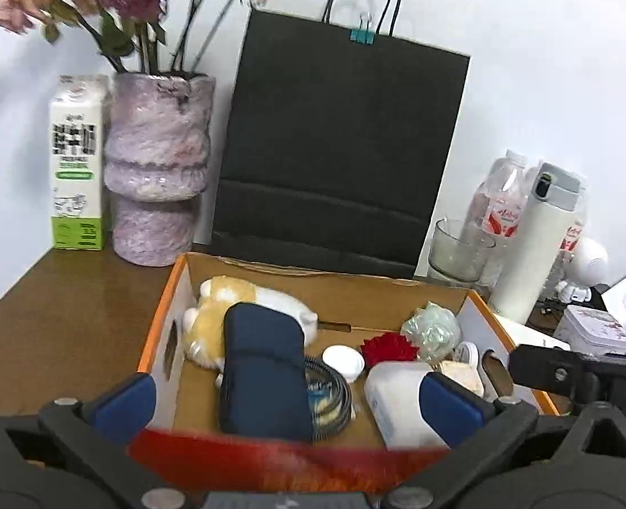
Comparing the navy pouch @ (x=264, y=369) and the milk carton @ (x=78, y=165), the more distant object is the milk carton.
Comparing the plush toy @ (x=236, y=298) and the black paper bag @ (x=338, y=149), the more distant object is the black paper bag.
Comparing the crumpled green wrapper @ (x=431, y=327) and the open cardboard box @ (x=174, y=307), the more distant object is the crumpled green wrapper.
